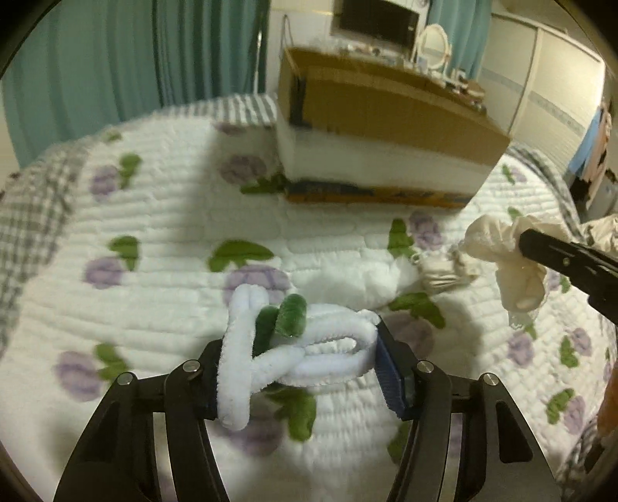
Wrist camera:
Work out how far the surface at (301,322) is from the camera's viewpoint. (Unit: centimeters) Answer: 8.4 cm, roughly.
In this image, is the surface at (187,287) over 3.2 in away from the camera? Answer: Yes
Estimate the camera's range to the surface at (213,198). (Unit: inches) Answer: The depth is 7.7 in.
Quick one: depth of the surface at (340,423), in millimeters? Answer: About 125 mm from the camera.
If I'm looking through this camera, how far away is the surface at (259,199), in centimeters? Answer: It's 20.2 cm away.
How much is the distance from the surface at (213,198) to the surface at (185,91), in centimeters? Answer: It's about 203.8 cm.
